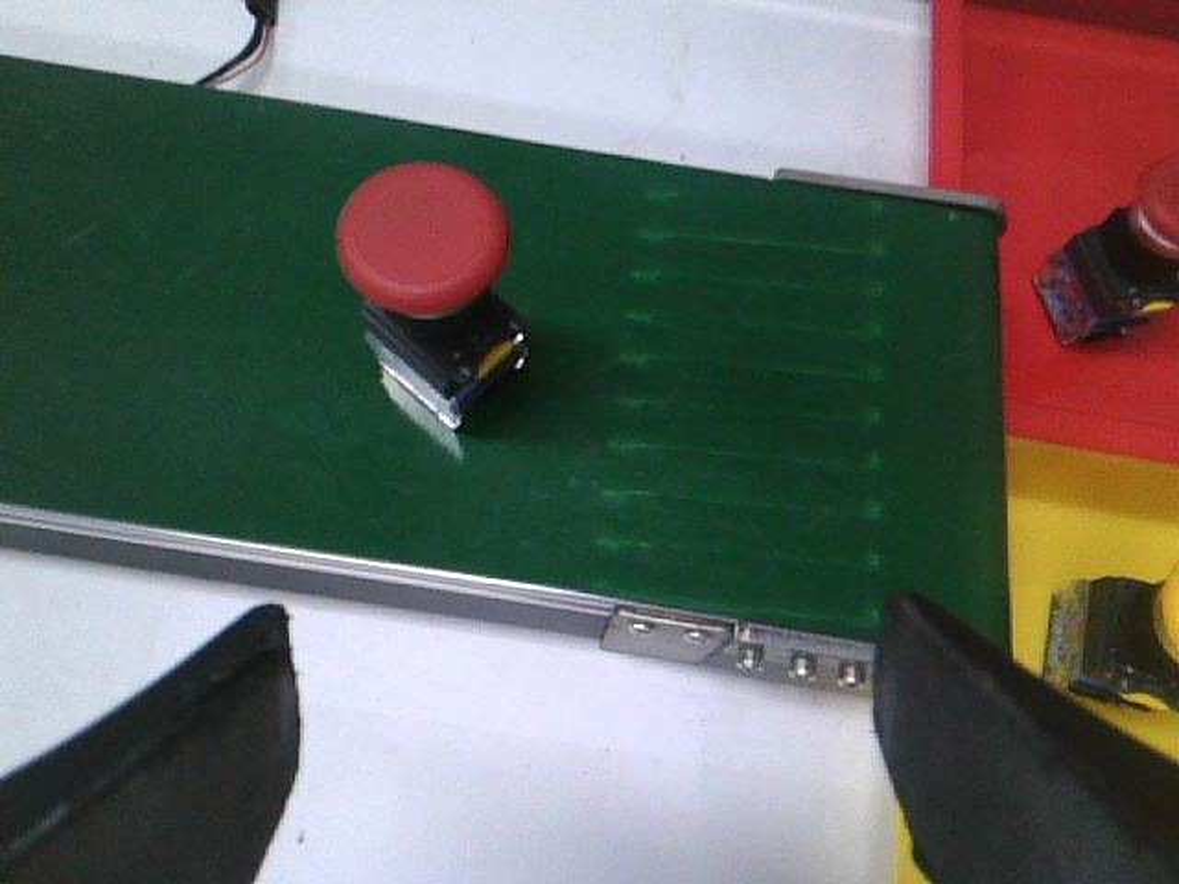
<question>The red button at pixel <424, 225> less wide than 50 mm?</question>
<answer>Yes.</answer>
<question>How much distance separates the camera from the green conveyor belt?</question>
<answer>Roughly 271 mm.</answer>
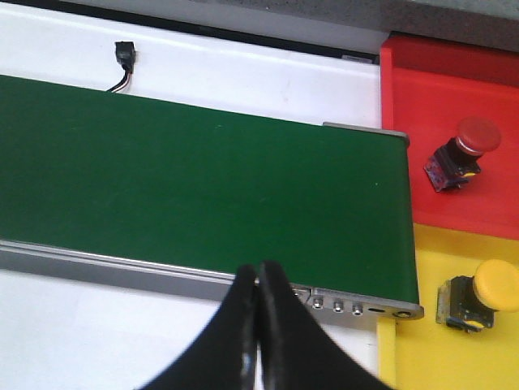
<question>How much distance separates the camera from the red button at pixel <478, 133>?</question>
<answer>Roughly 357 mm.</answer>
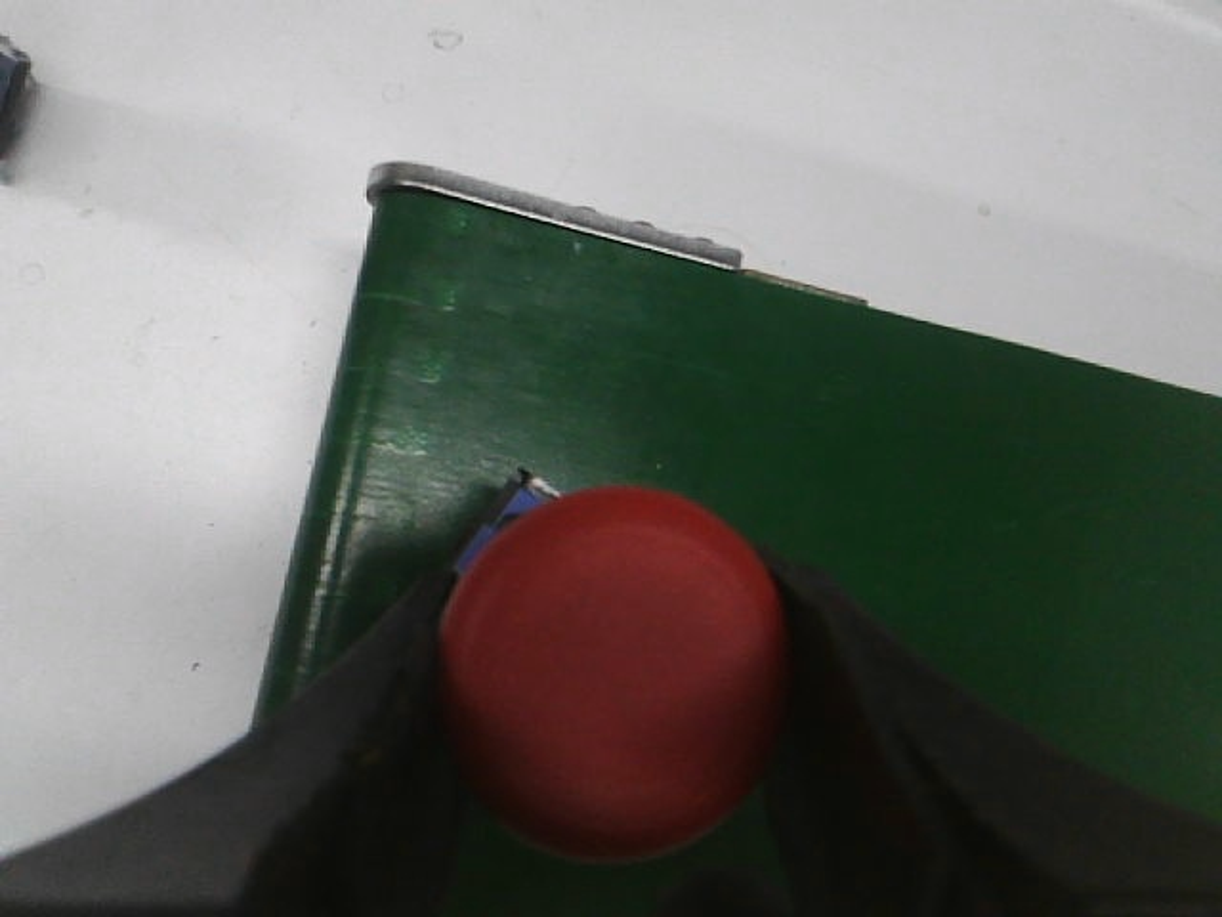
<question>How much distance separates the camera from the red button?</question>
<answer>Roughly 103 mm.</answer>
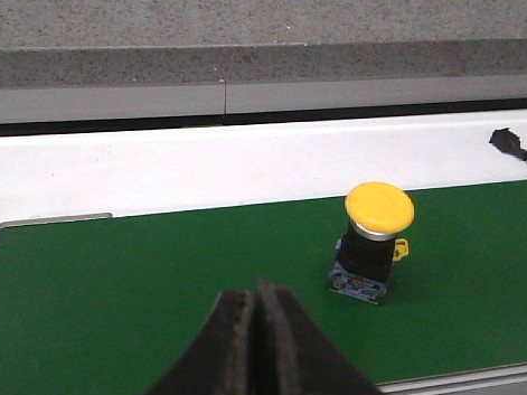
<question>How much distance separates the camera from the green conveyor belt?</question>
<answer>Roughly 339 mm.</answer>
